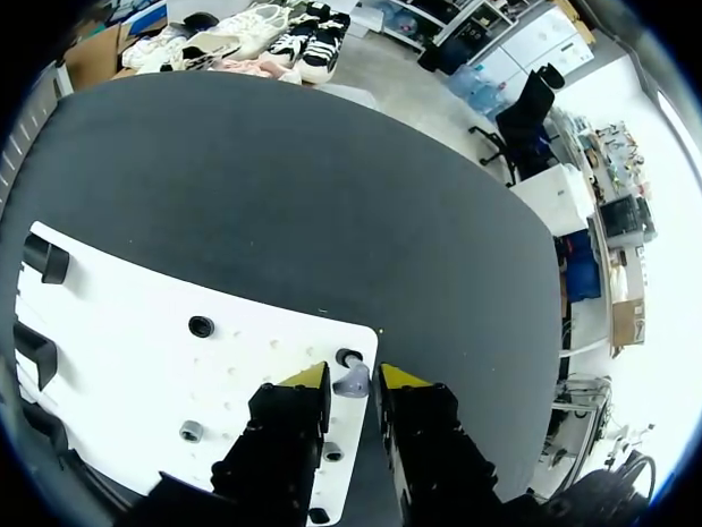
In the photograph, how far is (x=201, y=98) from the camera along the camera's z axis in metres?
0.135

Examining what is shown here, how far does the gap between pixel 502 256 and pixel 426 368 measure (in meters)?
0.159

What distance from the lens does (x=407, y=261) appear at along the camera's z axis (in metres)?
0.172

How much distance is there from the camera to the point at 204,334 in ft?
0.321

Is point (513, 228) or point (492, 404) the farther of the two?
point (513, 228)

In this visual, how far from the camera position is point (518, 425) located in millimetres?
196

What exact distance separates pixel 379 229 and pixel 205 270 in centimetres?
11.7

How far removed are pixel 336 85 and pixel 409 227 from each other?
1.510 m

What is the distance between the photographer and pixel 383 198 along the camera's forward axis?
177 mm

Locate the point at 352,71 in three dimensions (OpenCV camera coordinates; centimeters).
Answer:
(0.2, -141.6, 134.6)

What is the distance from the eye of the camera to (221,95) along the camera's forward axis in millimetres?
143

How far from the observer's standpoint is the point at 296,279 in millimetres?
138

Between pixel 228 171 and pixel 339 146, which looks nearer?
pixel 228 171

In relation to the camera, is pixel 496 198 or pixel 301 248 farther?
pixel 496 198

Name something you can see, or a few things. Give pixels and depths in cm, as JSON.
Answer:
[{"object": "lavender earbud", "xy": [352, 384], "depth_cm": 9.2}]

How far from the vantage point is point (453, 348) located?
6.77 inches

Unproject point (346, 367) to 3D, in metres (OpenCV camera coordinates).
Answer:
(-0.003, 0.058, 0.125)
